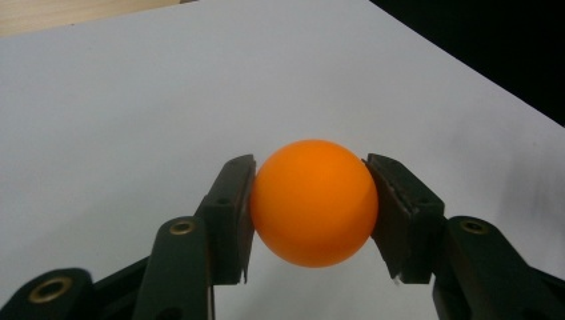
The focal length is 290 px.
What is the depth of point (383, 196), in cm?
7.9
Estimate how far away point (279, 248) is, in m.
0.077
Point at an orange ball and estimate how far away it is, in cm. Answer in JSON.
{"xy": [315, 200], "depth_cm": 6.8}
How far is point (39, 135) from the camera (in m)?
0.189
